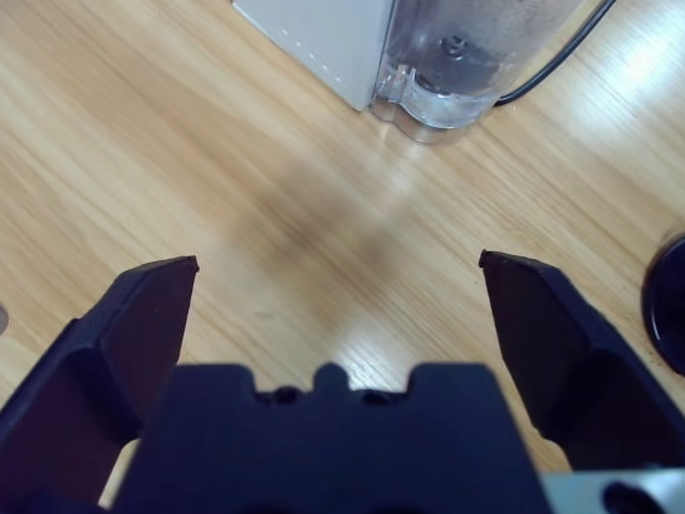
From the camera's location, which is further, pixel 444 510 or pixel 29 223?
pixel 29 223

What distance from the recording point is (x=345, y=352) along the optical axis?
0.824ft

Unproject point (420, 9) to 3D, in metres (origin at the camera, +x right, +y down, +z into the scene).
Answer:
(0.034, -0.108, 0.170)

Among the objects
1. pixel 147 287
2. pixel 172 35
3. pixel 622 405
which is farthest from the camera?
pixel 172 35

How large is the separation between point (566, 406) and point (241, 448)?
7.2cm

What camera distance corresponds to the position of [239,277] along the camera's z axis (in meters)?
0.253

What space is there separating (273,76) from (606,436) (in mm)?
278

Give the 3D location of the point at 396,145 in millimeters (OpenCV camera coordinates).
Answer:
(38, -79, 271)

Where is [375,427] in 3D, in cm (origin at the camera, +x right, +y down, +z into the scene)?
(0.4, 2.2, 4.7)

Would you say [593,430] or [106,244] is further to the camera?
[106,244]

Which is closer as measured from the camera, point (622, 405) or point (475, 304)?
point (622, 405)

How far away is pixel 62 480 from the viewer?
0.064 meters

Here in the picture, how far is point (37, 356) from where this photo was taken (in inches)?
9.42

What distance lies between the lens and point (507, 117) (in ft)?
0.909

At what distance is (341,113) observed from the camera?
0.271m

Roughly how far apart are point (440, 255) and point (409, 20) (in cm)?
14.2

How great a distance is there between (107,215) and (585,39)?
1.208 ft

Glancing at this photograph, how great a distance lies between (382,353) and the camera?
25.2 cm

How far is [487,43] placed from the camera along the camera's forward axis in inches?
6.68

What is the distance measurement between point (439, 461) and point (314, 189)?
9.20 inches

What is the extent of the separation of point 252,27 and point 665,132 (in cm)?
31.2

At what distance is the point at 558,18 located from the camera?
0.153 m

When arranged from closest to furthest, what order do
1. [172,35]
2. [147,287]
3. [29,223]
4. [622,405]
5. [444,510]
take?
[444,510] → [622,405] → [147,287] → [29,223] → [172,35]
